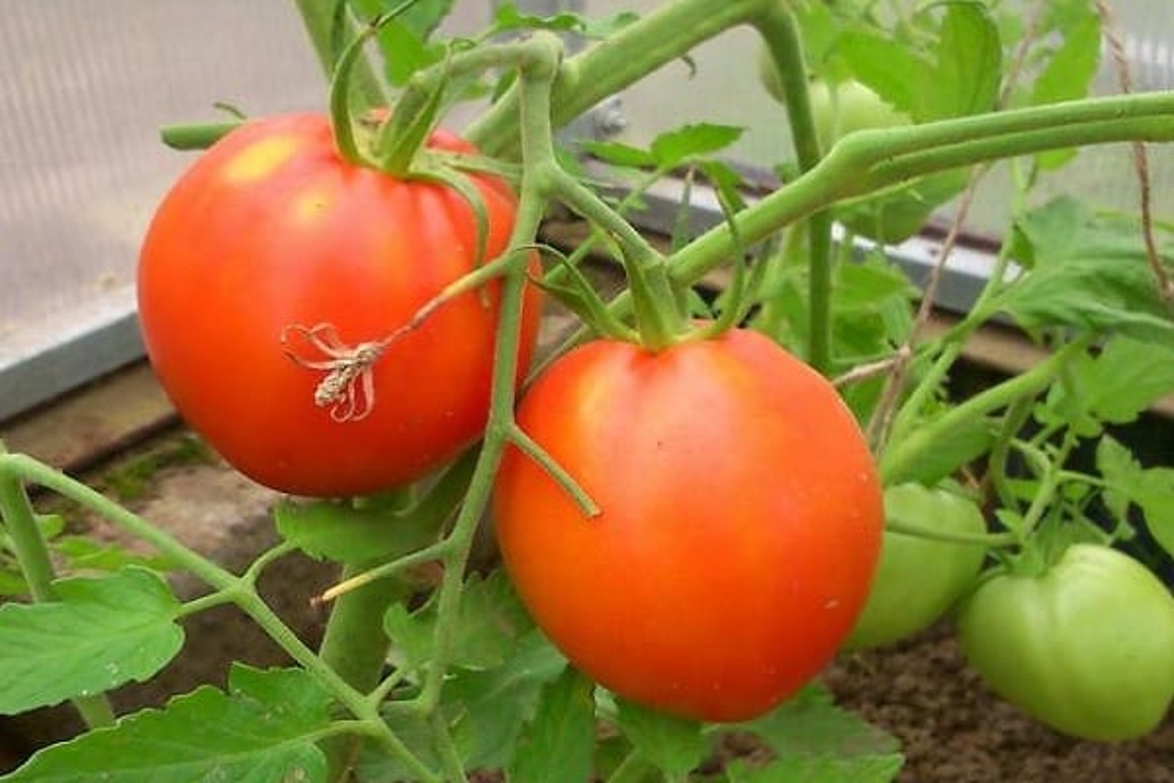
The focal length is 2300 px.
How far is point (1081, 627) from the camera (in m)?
0.718
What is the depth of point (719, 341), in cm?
46.8
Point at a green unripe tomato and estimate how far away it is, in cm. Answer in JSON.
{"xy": [920, 564], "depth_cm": 70.6}
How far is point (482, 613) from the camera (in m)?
0.519
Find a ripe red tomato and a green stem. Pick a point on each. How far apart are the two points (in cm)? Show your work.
Ripe red tomato: pixel (319, 302), depth ≈ 45.7 cm
Green stem: pixel (503, 357), depth ≈ 45.6 cm
Gap in the image plane ≈ 3.8 cm
Depth gap = 45.7 − 45.6 = 0.1 cm
Distance = √(gap in the image plane² + depth gap²) = √(3.8² + 0.1²) = 3.8 cm
